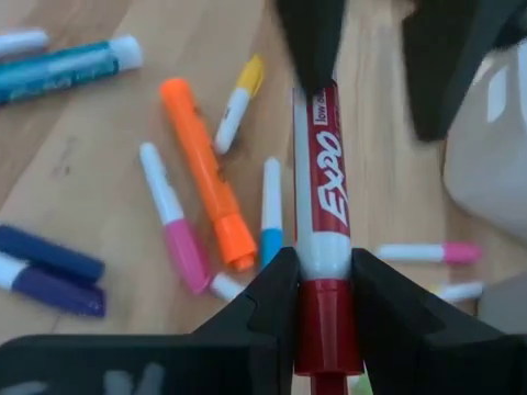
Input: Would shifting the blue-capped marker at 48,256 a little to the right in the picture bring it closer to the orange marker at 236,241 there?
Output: yes
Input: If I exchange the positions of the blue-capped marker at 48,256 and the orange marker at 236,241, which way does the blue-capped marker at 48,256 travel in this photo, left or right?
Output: right
